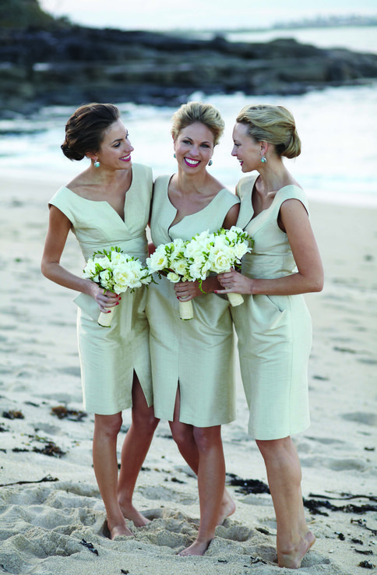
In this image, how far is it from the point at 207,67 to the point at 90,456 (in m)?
39.1

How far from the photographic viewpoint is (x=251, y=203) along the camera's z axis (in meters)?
3.74

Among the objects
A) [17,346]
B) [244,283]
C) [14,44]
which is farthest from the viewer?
[14,44]

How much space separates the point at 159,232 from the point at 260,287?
2.46ft

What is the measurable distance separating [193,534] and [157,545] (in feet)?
0.90

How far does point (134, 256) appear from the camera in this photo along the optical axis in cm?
381

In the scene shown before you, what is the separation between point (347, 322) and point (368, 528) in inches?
148

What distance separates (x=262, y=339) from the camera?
11.7 ft

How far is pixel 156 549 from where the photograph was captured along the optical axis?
11.6 feet

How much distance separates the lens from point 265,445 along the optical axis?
3582 millimetres

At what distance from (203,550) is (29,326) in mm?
3883

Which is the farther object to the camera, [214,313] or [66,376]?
[66,376]

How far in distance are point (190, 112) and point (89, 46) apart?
144ft

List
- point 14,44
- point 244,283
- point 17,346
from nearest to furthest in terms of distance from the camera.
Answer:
point 244,283 → point 17,346 → point 14,44

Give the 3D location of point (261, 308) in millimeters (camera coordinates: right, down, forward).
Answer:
(401, 114, 3600)

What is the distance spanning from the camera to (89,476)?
4.41 metres

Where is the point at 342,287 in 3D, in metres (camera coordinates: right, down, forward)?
(2.06, -0.01, 8.75)

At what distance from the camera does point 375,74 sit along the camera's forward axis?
42.8 metres

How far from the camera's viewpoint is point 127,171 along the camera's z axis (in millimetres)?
3961

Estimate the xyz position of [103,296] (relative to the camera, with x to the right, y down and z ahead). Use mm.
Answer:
(-456, 48, 3527)

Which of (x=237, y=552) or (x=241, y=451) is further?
(x=241, y=451)

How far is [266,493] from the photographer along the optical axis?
4535 millimetres
